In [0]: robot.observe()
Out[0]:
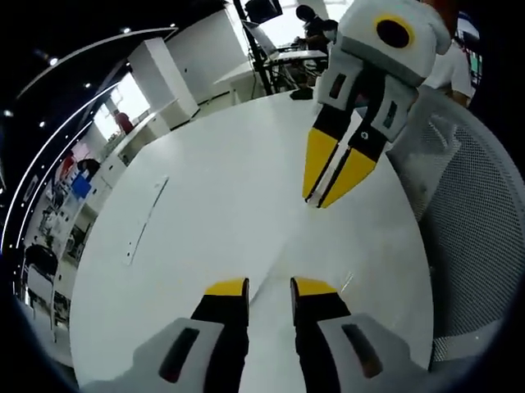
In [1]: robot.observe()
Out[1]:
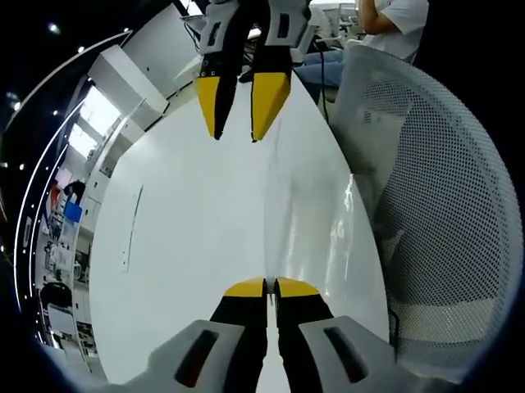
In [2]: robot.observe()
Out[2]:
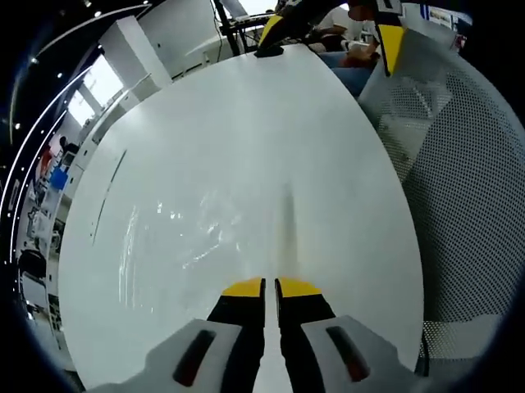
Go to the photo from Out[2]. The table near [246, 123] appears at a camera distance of 26.7 cm.
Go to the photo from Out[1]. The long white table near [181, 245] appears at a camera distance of 31.1 cm.
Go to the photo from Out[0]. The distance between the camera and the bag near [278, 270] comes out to 22.3 cm.
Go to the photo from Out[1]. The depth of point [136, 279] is 32.4 cm.
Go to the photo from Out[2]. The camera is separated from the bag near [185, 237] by 19.5 cm.
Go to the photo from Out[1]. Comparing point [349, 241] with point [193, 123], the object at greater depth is point [193, 123].
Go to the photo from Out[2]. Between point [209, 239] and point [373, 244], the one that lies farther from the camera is point [209, 239].
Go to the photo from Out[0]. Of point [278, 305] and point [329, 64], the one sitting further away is point [278, 305].
